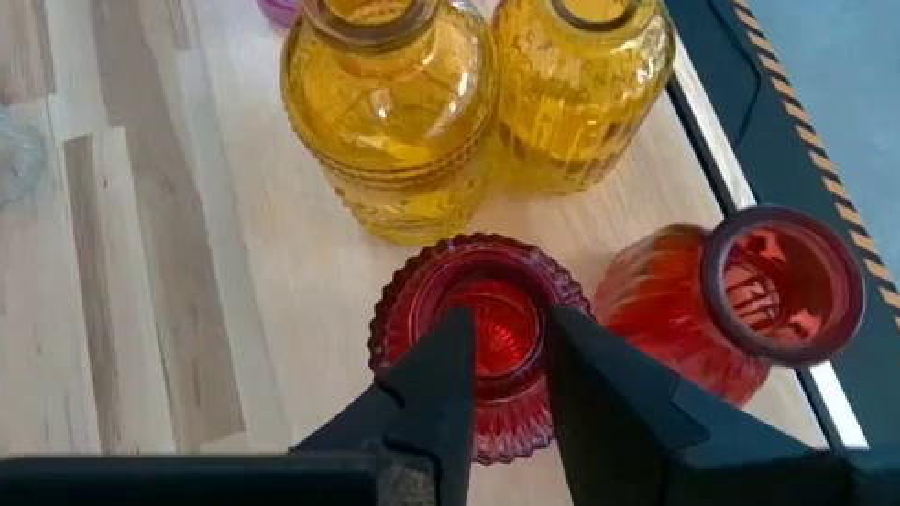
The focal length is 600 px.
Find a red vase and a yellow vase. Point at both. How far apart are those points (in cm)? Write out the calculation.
Red vase: pixel (732, 299), depth ≈ 13.8 cm
Yellow vase: pixel (389, 63), depth ≈ 14.4 cm
Difference across the image ≈ 9.9 cm
Depth difference = 14.4 - 13.8 = 0.6 cm
Straight-line distance = √(difference across the image² + depth difference²) = √(9.9² + 0.6²) = 9.9 cm
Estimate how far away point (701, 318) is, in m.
0.14
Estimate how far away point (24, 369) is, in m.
0.38
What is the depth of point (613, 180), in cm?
25.6
